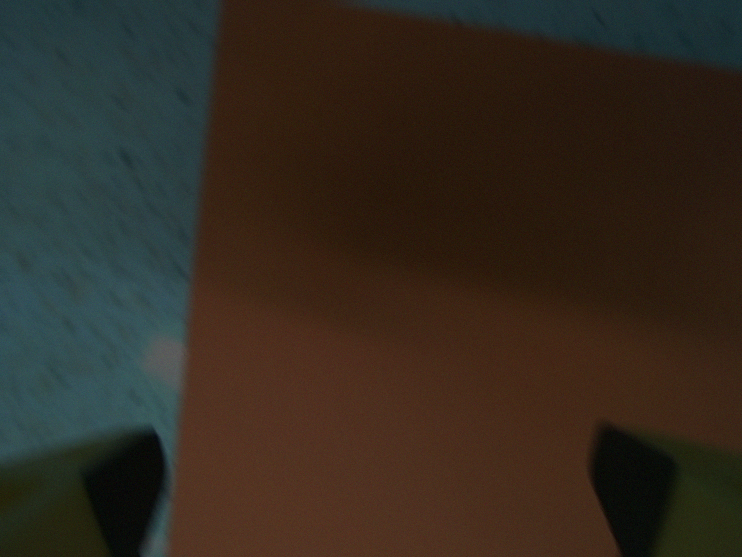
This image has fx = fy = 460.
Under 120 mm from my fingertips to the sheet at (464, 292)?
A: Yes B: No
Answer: A
